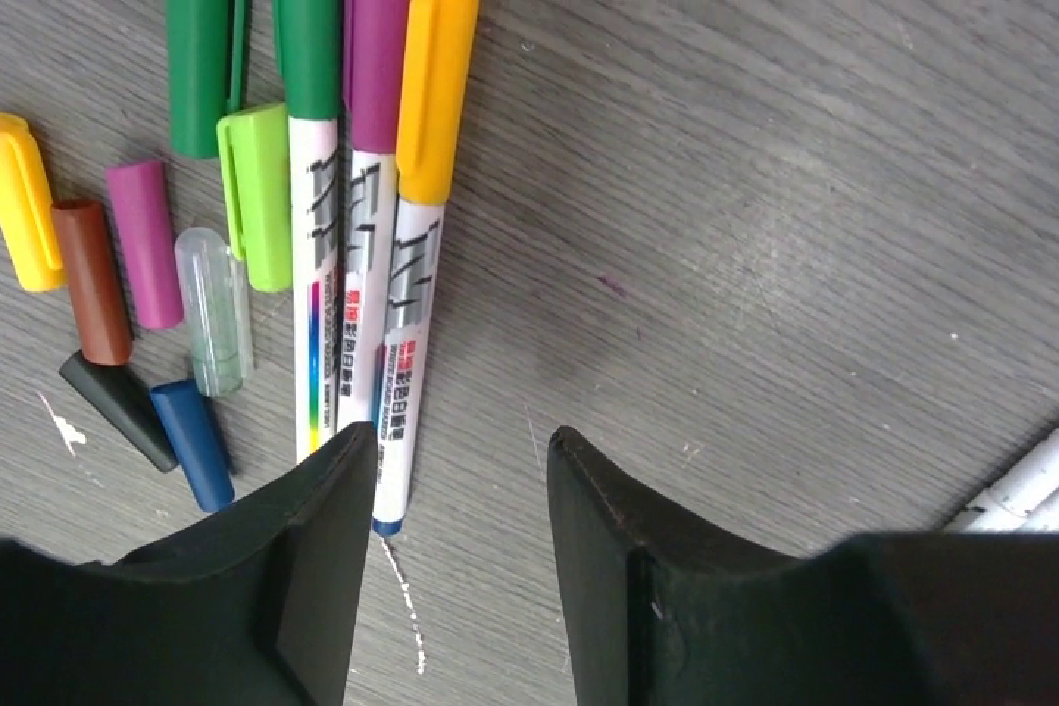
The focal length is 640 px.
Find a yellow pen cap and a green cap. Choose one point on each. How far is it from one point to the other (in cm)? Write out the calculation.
Yellow pen cap: pixel (3, 143), depth ≈ 14.0 cm
Green cap: pixel (306, 30), depth ≈ 11.9 cm
Offset across the image ≈ 7.5 cm
Depth offset = 14.0 - 11.9 = 2.1 cm
Straight-line distance = sqrt(offset across the image^2 + depth offset^2) = sqrt(7.5^2 + 2.1^2) = 7.8 cm
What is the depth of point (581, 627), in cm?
10.1
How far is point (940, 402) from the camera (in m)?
0.148
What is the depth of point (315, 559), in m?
0.089
